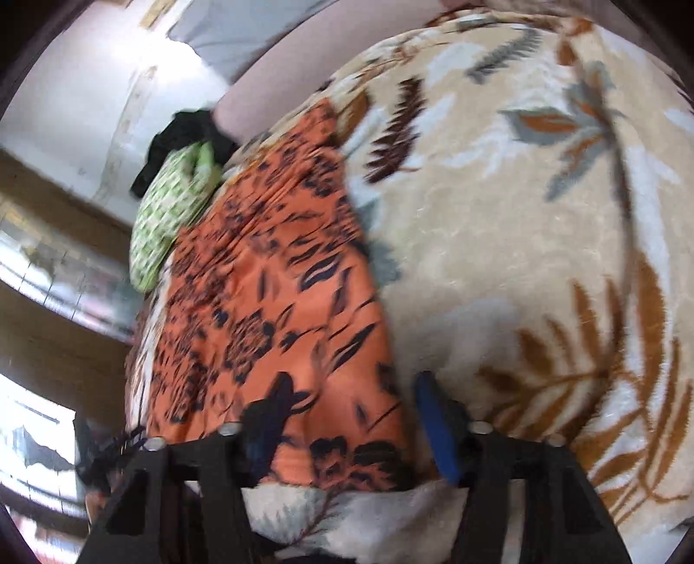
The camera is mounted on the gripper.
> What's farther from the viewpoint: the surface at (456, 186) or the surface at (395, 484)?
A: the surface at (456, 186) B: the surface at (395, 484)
A
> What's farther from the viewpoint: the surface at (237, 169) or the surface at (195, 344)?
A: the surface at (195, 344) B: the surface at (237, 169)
B
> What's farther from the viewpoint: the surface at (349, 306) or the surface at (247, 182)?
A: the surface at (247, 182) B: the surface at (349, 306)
A
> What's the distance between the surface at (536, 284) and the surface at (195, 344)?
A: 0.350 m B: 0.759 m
A
